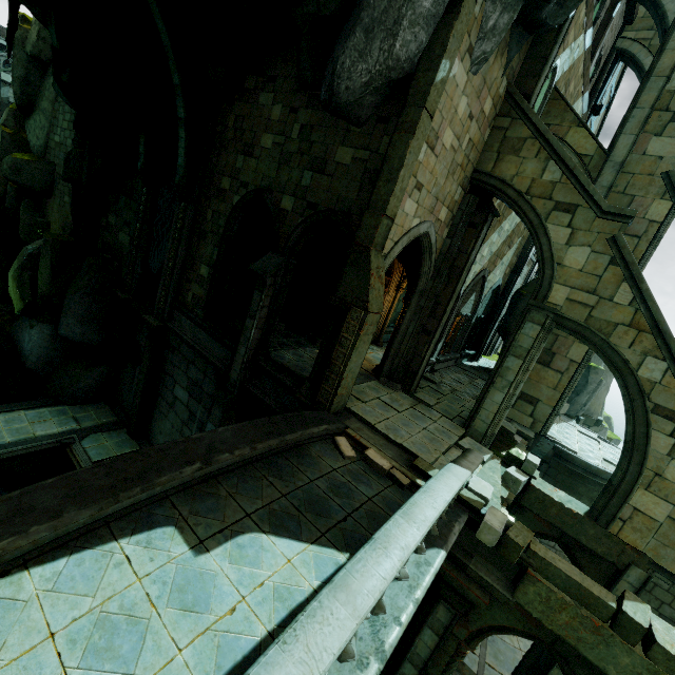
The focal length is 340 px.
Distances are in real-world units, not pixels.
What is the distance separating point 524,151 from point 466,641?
507 inches

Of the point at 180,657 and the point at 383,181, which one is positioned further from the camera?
the point at 383,181

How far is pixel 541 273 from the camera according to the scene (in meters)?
9.94

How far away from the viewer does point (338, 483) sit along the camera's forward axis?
6.63 m

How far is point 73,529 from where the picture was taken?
3.97 m

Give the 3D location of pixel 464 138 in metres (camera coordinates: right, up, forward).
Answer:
(3.60, 5.64, 9.57)

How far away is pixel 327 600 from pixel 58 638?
2.73 m

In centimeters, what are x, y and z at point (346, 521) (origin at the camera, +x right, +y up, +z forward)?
(15, -312, 573)

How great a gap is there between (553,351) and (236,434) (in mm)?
12599

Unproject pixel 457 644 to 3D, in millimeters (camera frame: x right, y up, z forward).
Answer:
(2686, -6900, 7574)

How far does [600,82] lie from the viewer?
750 inches

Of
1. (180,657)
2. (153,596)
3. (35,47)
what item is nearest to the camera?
(180,657)

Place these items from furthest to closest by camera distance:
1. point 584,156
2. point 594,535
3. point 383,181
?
point 584,156 → point 594,535 → point 383,181

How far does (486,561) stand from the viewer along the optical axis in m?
7.16

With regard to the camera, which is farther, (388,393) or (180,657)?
(388,393)

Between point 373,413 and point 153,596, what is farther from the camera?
point 373,413

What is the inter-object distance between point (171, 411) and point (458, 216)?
1344cm

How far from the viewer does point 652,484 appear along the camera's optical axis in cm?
859

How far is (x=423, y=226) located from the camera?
32.1ft

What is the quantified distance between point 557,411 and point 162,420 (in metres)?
16.3

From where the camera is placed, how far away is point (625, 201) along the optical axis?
1198cm

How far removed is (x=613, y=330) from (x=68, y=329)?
20.9 meters

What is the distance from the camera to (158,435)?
14.8m
